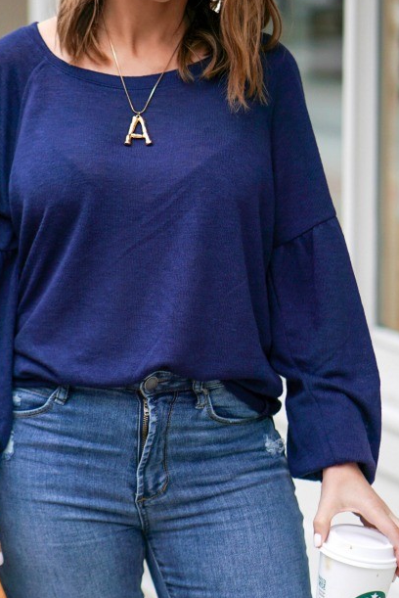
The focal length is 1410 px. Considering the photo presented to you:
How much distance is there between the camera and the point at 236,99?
1.99 meters

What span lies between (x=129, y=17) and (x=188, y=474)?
670 mm

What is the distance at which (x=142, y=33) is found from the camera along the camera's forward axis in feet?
6.79

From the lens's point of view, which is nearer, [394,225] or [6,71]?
[6,71]

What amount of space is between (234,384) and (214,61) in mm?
465

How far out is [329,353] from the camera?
2.05 m

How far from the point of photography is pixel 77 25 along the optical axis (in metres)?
2.03

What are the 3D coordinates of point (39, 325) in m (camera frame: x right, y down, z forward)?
(-0.23, 0.04, 1.99)

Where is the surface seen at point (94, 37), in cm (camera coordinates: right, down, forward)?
(-15, -38, 205)

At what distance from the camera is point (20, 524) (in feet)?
6.54

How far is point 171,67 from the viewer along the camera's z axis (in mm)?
2035

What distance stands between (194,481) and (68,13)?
0.70 m

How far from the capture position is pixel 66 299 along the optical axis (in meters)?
1.97

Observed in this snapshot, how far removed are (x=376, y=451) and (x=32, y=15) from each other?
2806mm

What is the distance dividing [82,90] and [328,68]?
21.1 feet

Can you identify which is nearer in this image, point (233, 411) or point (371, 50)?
point (233, 411)

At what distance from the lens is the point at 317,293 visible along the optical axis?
2.05 m

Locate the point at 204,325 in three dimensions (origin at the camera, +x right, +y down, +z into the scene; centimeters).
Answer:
(1, 4, 196)

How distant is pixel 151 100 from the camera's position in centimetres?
199

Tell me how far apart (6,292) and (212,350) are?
0.32 metres
